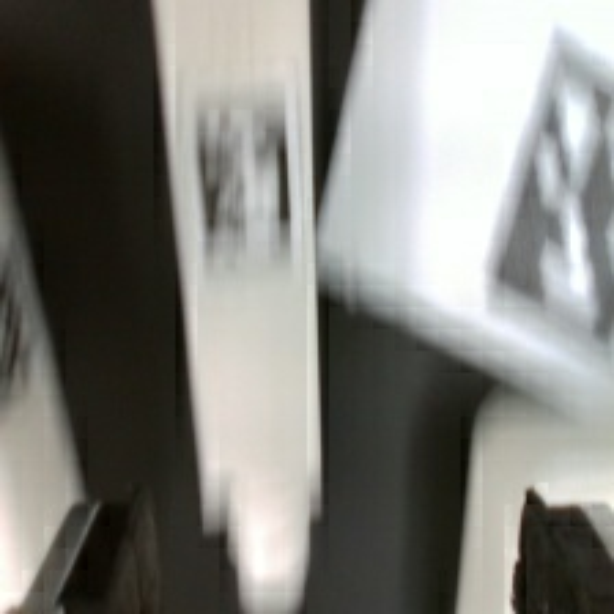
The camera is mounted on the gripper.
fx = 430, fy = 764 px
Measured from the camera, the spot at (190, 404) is 146 mm away.
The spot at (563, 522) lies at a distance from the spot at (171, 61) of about 116 mm.
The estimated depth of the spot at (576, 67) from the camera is 131 mm.
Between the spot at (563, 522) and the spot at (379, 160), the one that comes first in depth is the spot at (563, 522).
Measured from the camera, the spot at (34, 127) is 129 mm away.
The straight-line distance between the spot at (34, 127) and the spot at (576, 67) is 163 mm.
